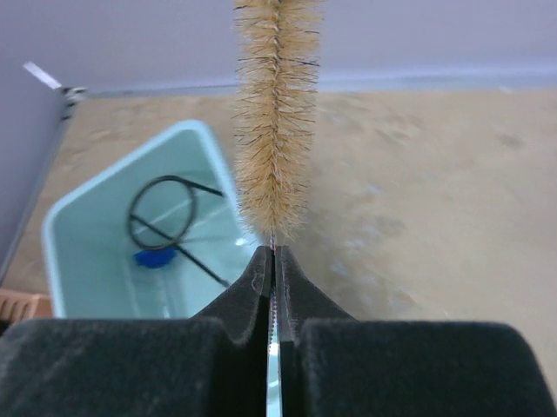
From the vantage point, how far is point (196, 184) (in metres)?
0.414

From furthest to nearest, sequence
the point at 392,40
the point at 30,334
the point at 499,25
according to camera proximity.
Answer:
the point at 392,40, the point at 499,25, the point at 30,334

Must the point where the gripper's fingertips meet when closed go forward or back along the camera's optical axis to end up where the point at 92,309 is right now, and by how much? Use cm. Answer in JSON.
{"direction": "forward", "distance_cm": 24.0}

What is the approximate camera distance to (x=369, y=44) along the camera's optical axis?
46.0 cm

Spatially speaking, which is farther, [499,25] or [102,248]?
[102,248]

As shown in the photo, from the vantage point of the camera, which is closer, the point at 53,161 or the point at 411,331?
the point at 411,331

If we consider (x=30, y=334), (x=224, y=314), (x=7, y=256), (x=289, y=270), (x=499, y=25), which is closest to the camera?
(x=30, y=334)

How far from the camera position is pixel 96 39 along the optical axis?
56.3cm

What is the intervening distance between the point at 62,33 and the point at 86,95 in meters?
0.151

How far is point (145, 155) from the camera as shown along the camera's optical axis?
0.395 meters

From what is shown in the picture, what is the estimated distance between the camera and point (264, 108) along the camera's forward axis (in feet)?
0.425

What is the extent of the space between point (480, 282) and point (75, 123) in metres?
0.686

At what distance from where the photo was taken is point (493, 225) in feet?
1.288

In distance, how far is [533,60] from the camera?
42.7cm

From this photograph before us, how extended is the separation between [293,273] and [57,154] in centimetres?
69.7

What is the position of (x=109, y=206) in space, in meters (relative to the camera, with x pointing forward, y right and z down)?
(0.431, -0.194, -0.002)

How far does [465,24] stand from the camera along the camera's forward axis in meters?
0.405

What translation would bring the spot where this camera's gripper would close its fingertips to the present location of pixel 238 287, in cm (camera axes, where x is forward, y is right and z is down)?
(-5.0, -0.9, 0.3)

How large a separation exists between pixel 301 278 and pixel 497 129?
415mm

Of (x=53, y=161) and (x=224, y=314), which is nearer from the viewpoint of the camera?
(x=224, y=314)

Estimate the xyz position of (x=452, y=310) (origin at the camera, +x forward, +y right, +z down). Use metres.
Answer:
(0.377, 0.175, 0.103)

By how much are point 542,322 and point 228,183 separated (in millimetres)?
320

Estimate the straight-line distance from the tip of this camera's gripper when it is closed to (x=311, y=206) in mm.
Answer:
323

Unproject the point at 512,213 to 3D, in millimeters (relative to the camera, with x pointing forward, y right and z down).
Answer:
(391, 243, 5)

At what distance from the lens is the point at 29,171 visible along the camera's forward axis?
69.1 cm

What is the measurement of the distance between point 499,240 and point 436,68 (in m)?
0.226

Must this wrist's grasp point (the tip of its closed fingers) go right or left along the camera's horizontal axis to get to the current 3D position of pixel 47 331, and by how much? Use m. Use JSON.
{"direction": "left", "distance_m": 0.019}
